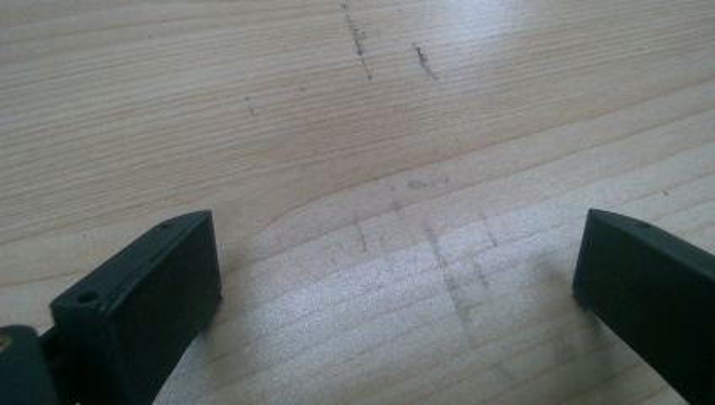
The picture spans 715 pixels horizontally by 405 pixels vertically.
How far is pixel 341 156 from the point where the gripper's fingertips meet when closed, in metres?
0.027

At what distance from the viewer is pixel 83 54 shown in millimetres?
136

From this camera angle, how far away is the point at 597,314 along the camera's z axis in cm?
8.6

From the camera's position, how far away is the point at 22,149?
11.8 cm

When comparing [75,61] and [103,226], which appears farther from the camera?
[75,61]

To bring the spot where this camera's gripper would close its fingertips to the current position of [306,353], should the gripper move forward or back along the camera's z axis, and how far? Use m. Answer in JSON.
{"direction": "back", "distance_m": 0.023}

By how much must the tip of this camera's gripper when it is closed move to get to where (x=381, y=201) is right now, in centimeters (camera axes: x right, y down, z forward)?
(-0.3, -0.8, -0.4)

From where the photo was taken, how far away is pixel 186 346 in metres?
0.074

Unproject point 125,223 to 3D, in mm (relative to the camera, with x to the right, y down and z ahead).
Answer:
(-68, 6, 107)

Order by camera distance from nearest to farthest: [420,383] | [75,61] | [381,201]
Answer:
[420,383] < [381,201] < [75,61]

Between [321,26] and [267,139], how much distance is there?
2.16 inches

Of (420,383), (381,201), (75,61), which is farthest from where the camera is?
(75,61)

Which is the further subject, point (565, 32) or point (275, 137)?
point (565, 32)

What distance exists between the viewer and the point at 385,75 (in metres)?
0.131

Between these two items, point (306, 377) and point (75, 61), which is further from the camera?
point (75, 61)

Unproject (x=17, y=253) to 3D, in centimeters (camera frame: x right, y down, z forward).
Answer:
(-9.6, 1.5, 10.3)

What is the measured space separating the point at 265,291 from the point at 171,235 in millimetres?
32

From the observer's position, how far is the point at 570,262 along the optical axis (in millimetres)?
101

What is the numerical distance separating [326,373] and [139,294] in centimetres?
4.8

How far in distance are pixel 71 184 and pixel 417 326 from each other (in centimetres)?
11.2

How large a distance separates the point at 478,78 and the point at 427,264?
0.071m

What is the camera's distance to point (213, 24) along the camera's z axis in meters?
0.142

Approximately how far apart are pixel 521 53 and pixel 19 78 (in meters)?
0.183

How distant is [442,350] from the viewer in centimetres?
9.1

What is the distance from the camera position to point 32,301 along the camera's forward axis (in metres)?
0.097

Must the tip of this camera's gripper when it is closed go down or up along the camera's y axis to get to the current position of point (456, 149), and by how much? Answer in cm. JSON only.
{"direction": "up", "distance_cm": 2.4}

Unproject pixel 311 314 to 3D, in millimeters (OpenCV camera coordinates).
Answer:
(-12, 29, 95)
